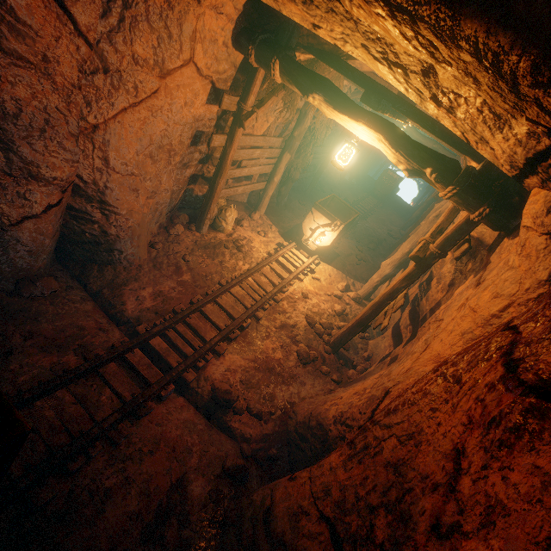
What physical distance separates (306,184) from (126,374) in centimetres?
1021

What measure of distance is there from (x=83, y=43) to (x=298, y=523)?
17.3 feet

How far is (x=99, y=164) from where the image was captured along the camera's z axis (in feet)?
12.7

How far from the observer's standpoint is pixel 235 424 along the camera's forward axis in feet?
13.4

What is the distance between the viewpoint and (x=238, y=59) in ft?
15.3

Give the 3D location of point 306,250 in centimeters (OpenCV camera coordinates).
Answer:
(92, -74, 829)

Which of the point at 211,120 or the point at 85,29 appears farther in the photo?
the point at 211,120

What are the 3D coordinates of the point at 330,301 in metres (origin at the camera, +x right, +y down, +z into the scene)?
(1.44, 0.69, 7.26)

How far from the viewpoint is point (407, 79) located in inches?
91.8

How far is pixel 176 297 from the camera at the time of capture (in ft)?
16.9

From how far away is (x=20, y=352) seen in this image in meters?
3.14

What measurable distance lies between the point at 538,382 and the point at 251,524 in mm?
2756

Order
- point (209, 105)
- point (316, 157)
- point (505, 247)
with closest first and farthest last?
1. point (505, 247)
2. point (209, 105)
3. point (316, 157)

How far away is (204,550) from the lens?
2658mm

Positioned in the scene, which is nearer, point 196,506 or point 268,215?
point 196,506

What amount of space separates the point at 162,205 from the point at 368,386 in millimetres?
5250

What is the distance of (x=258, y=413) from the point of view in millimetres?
4164

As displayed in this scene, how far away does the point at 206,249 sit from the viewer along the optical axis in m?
6.46

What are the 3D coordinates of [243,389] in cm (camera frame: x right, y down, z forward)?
(-53, 186, 448)

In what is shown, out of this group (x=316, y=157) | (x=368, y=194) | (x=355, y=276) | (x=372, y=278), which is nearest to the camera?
(x=372, y=278)

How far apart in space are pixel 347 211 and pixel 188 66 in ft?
18.9

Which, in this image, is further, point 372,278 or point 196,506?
point 372,278

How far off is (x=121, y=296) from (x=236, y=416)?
274 centimetres
